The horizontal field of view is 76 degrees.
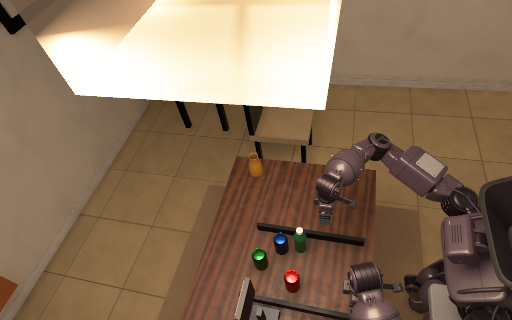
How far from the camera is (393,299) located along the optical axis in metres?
2.064

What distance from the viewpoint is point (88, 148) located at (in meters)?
2.858

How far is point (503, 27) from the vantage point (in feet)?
8.787

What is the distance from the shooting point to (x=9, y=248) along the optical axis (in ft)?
7.367

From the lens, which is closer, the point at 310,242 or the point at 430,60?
the point at 310,242

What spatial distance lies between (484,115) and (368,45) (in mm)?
1196

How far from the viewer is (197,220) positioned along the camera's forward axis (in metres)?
2.611

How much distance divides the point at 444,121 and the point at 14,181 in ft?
11.234

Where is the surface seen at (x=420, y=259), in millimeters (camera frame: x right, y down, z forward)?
(1093, 661, 2198)

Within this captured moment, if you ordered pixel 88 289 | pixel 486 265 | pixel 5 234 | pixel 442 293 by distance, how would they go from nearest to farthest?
pixel 486 265
pixel 442 293
pixel 5 234
pixel 88 289

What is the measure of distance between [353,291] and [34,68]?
8.141 feet

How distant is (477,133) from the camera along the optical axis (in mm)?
2819

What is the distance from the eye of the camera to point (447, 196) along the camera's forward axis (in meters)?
1.257

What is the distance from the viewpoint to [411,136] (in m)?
2.892

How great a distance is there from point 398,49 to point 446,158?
1081mm

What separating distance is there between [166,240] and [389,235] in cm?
164.9

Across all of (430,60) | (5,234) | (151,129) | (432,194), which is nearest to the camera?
(432,194)

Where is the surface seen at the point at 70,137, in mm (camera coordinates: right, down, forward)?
(-1490, -181, 2657)

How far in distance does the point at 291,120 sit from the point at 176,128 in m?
1.355

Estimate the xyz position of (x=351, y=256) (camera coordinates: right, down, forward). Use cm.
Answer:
(43.8, 44.3, 151.8)

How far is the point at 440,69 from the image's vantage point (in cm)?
308.3

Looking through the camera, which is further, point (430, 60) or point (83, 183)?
point (430, 60)

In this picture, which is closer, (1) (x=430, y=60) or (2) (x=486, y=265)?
(2) (x=486, y=265)
